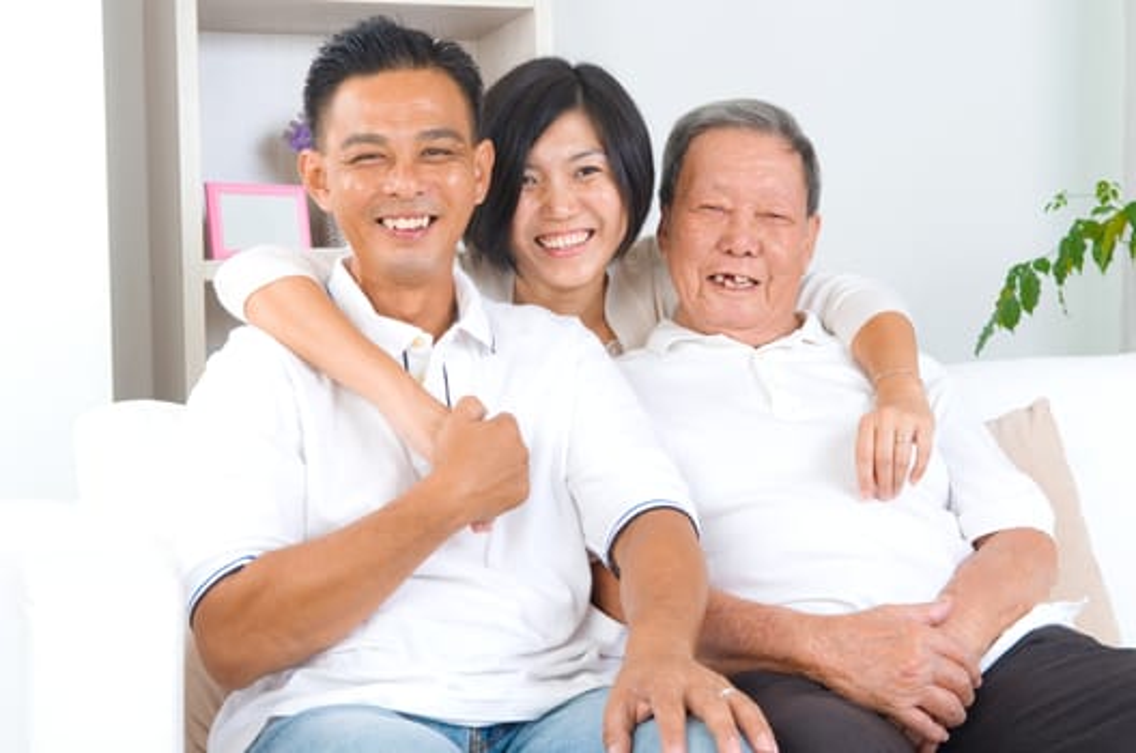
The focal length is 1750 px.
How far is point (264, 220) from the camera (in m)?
3.275
